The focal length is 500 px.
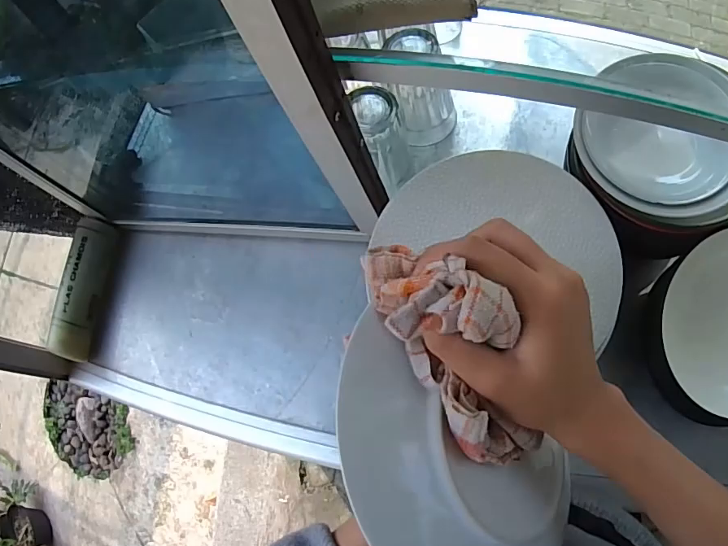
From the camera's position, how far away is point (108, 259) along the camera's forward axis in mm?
603

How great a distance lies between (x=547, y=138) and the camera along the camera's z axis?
0.53m

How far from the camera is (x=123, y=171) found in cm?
64.4

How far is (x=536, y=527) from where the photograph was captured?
24.1cm

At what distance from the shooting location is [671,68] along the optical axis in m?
0.36

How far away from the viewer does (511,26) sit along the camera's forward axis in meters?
0.59

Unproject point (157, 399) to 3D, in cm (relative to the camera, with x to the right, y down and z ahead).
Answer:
(-25.7, 14.4, 55.7)

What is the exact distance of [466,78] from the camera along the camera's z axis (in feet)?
0.91

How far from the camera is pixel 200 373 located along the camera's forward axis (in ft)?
1.81

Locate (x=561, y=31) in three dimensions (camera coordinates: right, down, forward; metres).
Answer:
(0.248, -0.333, 0.585)

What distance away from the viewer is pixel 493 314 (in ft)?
0.65
